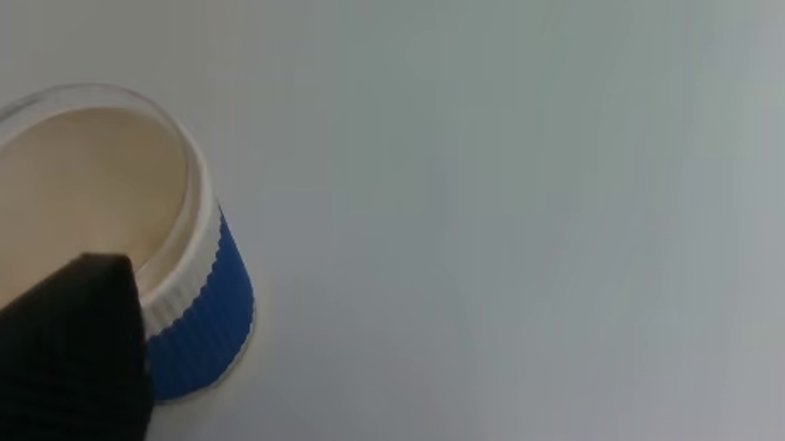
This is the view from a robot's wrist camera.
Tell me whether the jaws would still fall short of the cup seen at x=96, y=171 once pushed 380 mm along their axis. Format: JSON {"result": false}
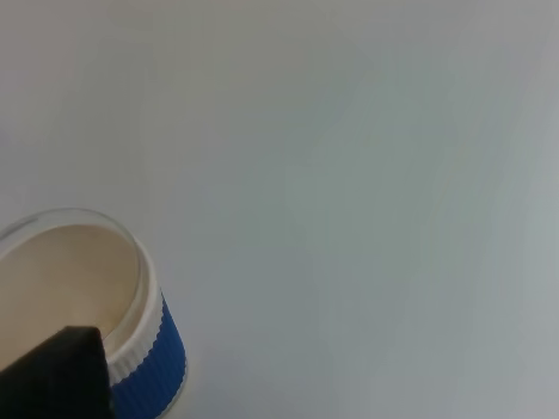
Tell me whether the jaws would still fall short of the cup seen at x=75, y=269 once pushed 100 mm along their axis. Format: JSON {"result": true}
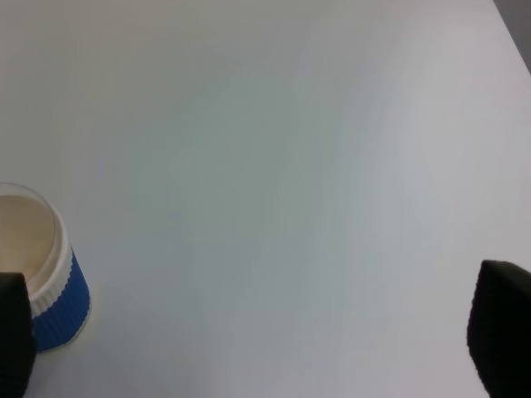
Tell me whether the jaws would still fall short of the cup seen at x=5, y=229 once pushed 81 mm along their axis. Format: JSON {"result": true}
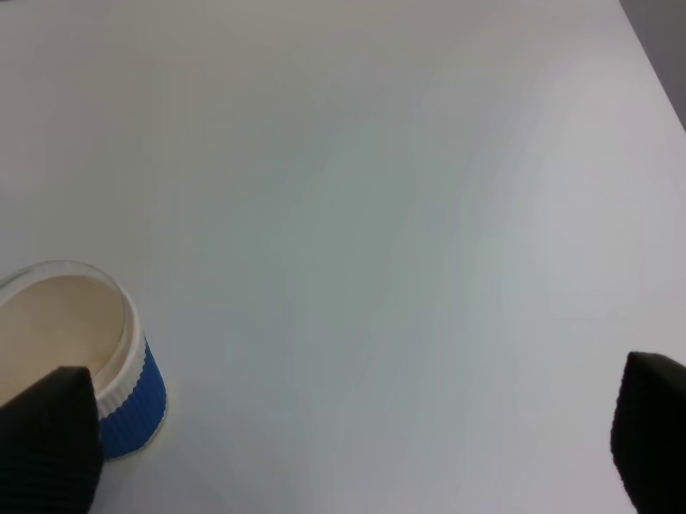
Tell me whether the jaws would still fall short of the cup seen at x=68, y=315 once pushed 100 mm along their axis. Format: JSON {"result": true}
